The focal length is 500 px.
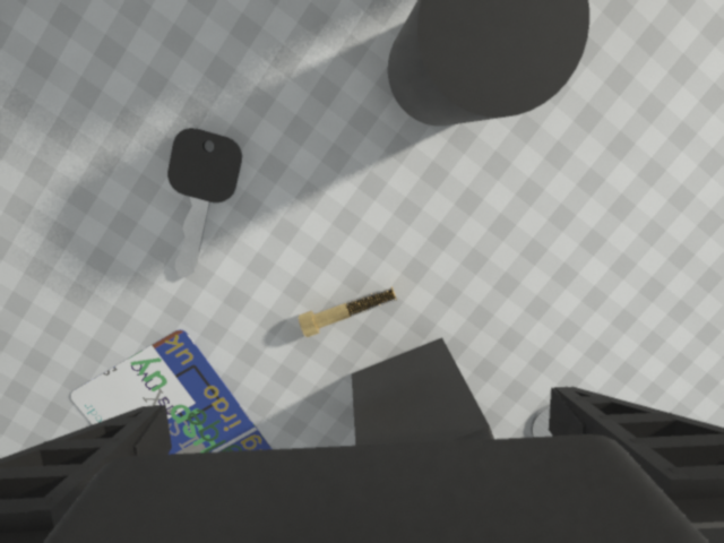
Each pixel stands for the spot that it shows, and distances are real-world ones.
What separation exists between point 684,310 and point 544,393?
6.4 centimetres

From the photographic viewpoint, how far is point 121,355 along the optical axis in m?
0.20

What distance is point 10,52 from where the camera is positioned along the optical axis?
0.547ft

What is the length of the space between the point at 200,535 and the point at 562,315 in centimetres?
17.6

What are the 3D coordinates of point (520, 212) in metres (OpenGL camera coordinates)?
(0.060, 0.022, -0.188)

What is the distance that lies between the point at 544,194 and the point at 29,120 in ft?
0.60

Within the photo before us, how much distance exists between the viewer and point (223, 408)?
202 mm

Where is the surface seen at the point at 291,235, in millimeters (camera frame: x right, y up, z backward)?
(-26, 13, -186)

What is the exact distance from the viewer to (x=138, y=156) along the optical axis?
0.18 m

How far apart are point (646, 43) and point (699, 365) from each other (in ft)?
0.42

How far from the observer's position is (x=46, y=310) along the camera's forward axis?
0.621 feet

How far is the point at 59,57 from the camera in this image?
16.8cm

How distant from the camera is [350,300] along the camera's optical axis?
0.19 meters

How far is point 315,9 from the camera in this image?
0.17 meters

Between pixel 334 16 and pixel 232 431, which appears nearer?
pixel 334 16

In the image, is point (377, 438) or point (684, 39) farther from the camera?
point (684, 39)

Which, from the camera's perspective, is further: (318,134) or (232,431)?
(232,431)
